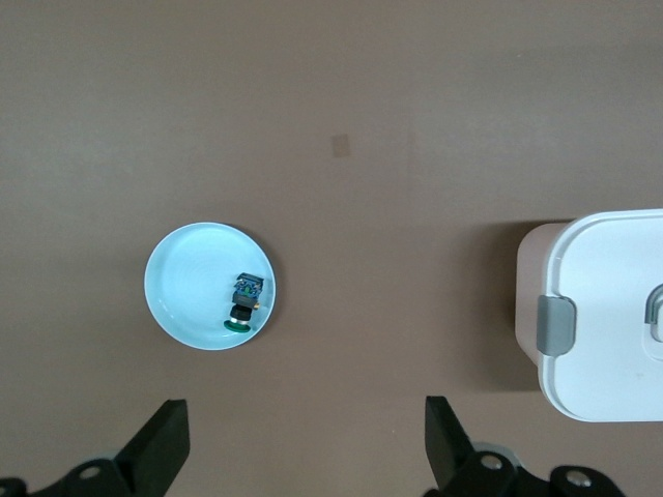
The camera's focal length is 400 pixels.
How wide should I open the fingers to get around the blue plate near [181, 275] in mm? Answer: 185 mm, roughly.
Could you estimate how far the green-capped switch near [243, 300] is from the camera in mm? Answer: About 552 mm.
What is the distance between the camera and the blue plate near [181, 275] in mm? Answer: 578 mm from the camera.
